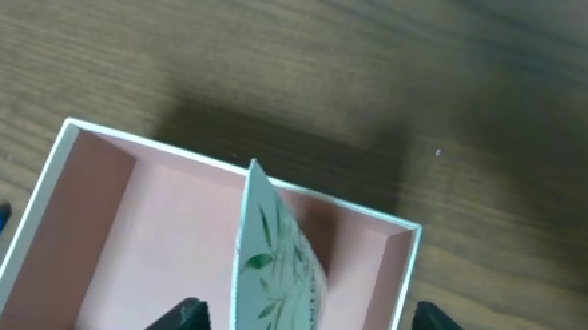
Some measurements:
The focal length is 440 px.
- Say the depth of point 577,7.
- 32.6 centimeters
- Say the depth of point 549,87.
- 31.3 centimeters
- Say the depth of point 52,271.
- 24.9 centimeters
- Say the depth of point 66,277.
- 26.5 centimeters
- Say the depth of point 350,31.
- 33.0 centimeters
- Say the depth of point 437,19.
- 32.9 centimeters
